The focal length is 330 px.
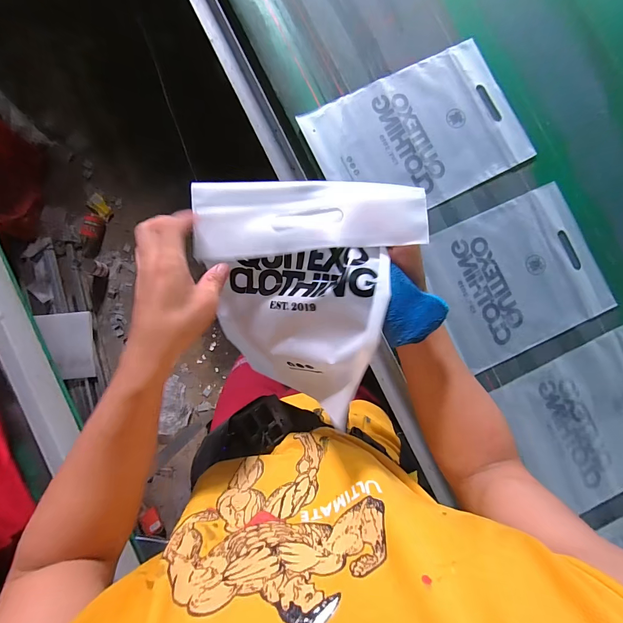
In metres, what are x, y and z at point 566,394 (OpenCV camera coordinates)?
(0.442, 0.143, 0.571)

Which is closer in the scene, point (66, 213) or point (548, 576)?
point (548, 576)

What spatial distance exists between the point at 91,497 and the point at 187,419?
1.12 metres

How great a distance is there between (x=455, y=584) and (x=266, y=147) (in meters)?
0.62

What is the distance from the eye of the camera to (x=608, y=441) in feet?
1.88

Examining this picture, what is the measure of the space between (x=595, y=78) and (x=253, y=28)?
24.87 inches

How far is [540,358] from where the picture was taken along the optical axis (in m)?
0.58

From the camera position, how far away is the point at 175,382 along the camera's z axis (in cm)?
134.4

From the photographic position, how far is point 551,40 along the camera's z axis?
620mm

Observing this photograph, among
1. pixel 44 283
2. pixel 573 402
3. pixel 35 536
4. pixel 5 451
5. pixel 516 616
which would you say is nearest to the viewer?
pixel 516 616

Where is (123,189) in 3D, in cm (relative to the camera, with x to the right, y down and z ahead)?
(-85.3, -55.6, 151.9)

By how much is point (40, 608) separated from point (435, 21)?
3.128ft

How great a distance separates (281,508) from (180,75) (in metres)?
1.57

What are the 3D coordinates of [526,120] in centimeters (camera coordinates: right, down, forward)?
(39.7, -35.3, 60.9)

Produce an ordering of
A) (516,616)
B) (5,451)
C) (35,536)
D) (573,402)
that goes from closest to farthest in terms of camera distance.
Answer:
(516,616), (35,536), (5,451), (573,402)

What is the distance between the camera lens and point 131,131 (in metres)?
1.52

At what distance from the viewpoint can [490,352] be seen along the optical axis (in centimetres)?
57.2

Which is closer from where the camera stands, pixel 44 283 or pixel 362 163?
pixel 362 163

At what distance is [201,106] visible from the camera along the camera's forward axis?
136.9cm

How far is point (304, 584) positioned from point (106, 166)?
170.9 centimetres

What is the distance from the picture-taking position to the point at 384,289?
318mm

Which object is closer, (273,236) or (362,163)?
(273,236)

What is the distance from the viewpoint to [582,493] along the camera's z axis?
0.56 m
